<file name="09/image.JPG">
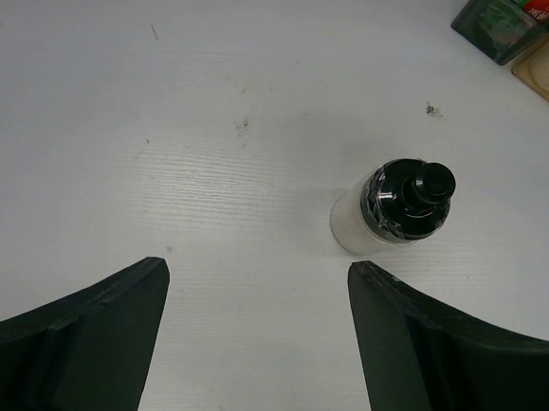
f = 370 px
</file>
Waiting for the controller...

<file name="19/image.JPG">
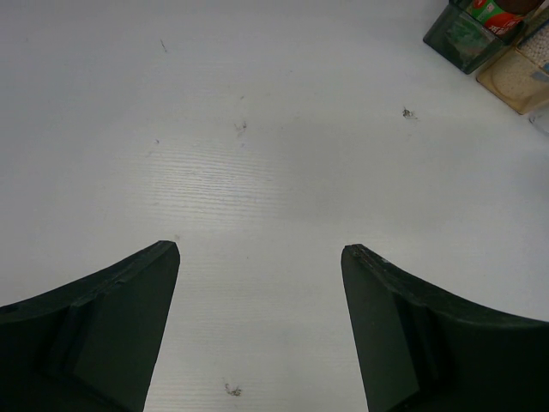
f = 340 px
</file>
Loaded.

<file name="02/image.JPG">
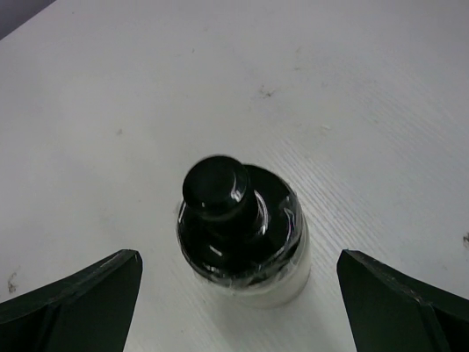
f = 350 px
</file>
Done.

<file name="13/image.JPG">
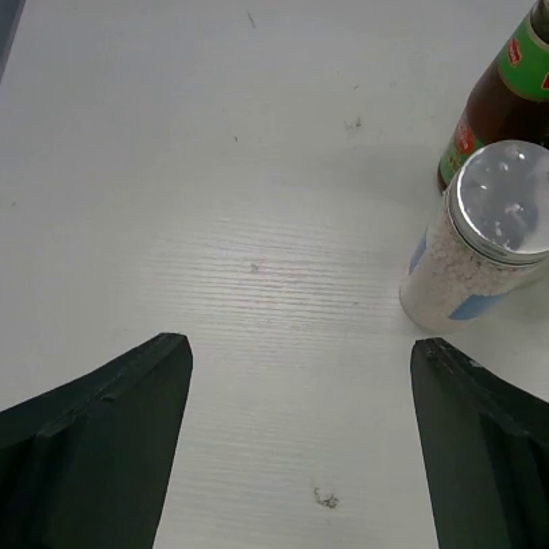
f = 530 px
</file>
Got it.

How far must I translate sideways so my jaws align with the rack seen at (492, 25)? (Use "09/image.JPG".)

Maybe 22.4 centimetres right.

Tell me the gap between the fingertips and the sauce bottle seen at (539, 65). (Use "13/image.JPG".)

Looks like 19.9 centimetres.

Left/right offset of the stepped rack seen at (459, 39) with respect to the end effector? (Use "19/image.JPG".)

Maybe 21.7 centimetres right.

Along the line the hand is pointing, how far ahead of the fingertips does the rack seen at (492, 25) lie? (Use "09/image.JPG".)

Close to 30.1 centimetres.

